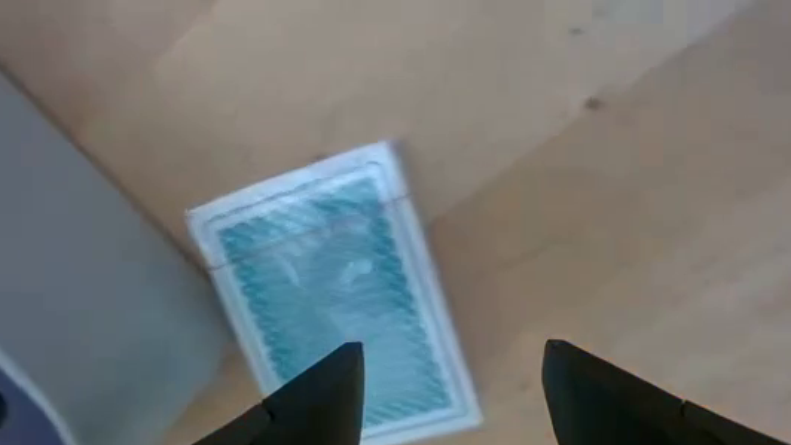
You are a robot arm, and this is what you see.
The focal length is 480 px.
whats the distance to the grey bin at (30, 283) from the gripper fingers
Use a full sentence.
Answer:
The straight-line distance between the gripper tips and the grey bin at (30, 283) is 3.8 in.
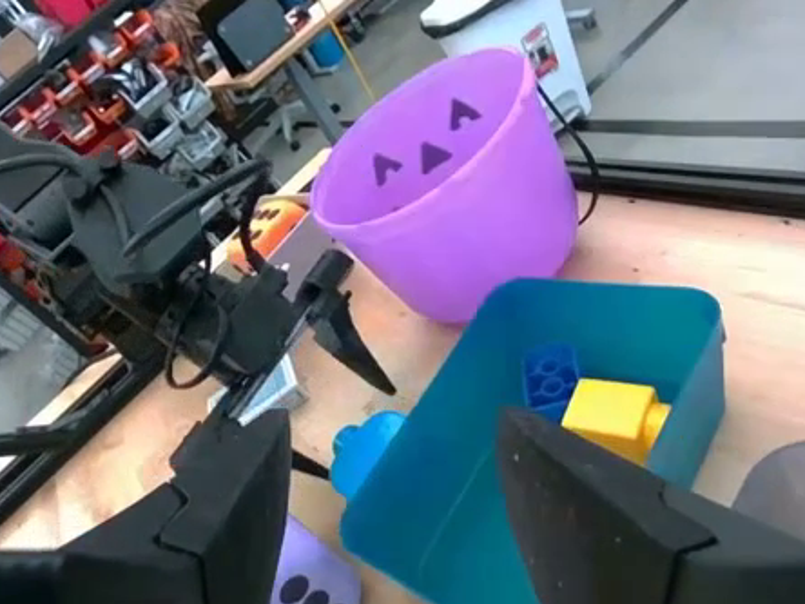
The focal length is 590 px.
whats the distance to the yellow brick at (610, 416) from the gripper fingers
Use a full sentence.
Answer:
The straight-line distance between the gripper tips and the yellow brick at (610, 416) is 8.6 in.
